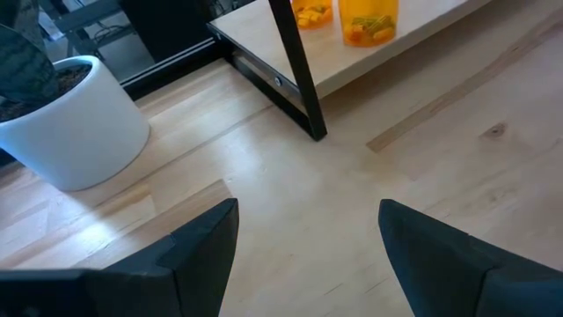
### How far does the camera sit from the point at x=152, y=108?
30.3 cm

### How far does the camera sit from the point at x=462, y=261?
6.3 cm

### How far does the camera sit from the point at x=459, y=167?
17.0 cm

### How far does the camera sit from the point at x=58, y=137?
20.4 cm

